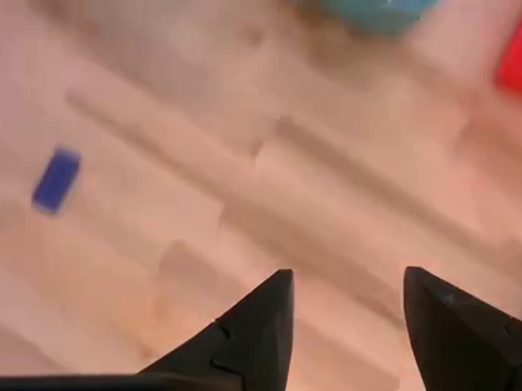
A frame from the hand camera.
If the left and right halves of the photo were swapped, would the part of the teal bin @ <388, 20> end up in the right half?
Options: yes | no
no

Which side of the eraser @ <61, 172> would you tap to send it away from the middle of the picture, right or left?
Options: right | left
right

Sorting detections by x descending, would the eraser come before or after an object sitting exactly at the image centre?
Options: after | before
after

